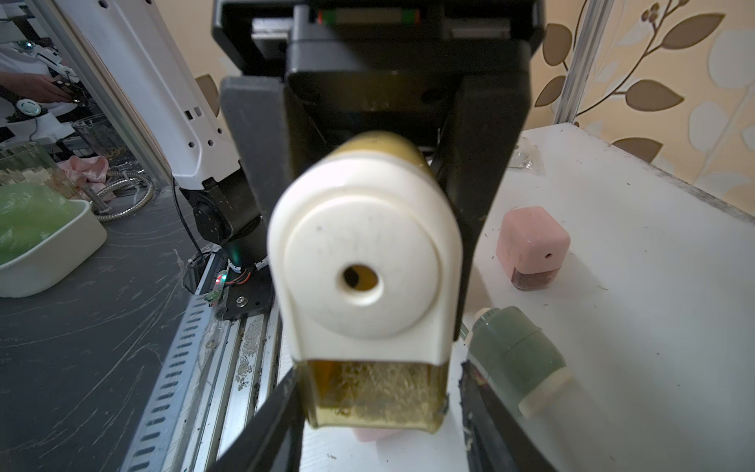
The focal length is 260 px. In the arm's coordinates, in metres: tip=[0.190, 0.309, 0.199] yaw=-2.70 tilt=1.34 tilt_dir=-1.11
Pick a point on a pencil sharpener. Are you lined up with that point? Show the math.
Pencil sharpener: at (363, 261)
Spot straight below the gripper: (385, 382)
Offset right in the image ≈ 0.000 m
Offset up in the image ≈ -0.002 m
Image right, in the arm's axes = (cos(yaw), sin(yaw)) = (cos(-2.70), sin(-2.70)) = (-0.904, -0.427)
Image up, in the arm's axes = (-sin(yaw), cos(yaw)) = (0.427, -0.904)
Move = offset right * image right + offset up * image up = 0.000 * (-0.904, -0.427) + (-0.002) * (0.427, -0.904) = (-0.001, 0.002) m
Target = tip + move = (0.190, 0.309) + (-0.001, 0.002) = (0.189, 0.311) m
Distance to move = sqrt((-0.001)^2 + 0.002^2) = 0.002 m
Lined up (within 0.02 m)? 0.002 < 0.02, so yes
